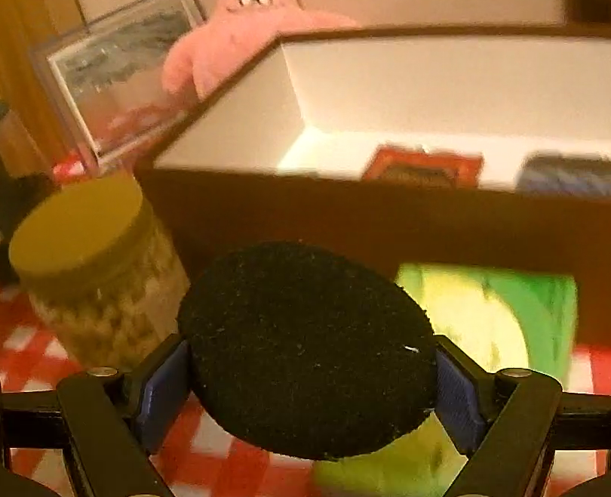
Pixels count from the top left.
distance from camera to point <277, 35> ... 21.4 inches
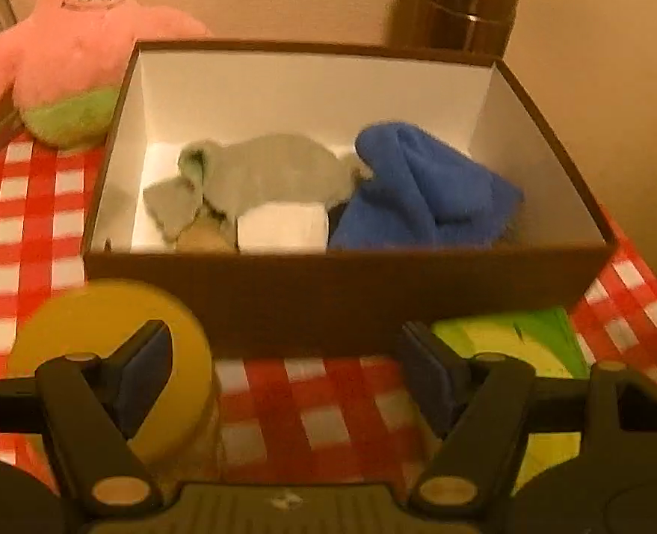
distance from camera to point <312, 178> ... 18.8 inches
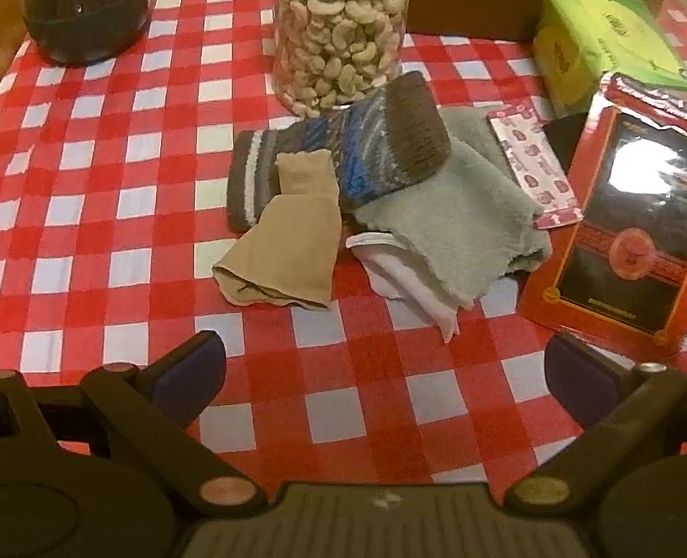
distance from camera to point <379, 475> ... 10.1 inches
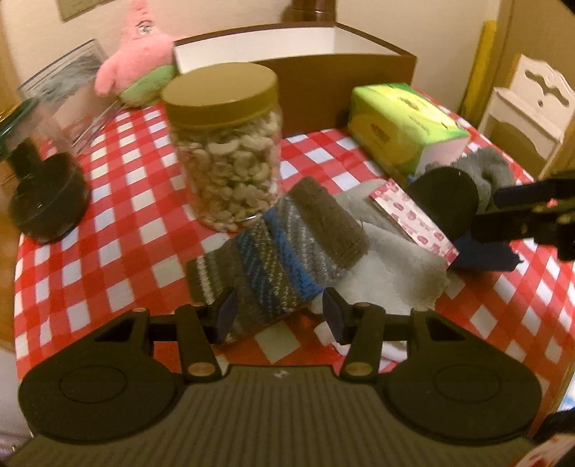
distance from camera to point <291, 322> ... 8.2 inches
